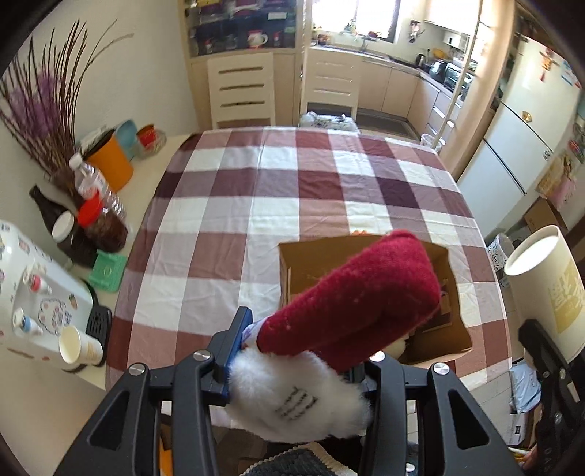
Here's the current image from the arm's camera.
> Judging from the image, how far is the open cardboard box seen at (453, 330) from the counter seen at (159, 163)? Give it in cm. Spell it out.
Seventy centimetres
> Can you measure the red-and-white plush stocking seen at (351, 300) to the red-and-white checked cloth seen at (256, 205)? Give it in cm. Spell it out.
Forty-two centimetres
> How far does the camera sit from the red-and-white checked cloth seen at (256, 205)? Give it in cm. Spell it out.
Forty-six centimetres
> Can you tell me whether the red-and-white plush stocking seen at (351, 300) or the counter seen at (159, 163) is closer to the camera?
The red-and-white plush stocking
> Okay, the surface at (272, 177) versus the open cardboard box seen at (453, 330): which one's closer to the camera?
The open cardboard box seen at (453, 330)
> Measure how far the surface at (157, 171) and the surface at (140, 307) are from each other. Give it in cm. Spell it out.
Thirty-four centimetres
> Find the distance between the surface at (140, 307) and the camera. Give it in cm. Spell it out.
Thirty-one centimetres
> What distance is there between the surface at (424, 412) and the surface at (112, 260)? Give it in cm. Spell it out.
Forty-nine centimetres
